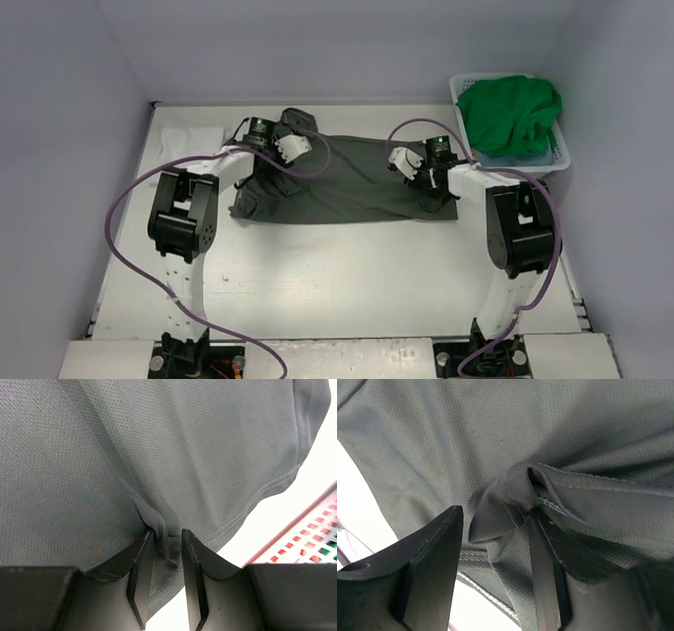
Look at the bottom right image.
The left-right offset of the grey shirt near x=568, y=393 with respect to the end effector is 3.1 cm to the right.
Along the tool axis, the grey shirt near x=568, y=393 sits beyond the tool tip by 2.0 cm.
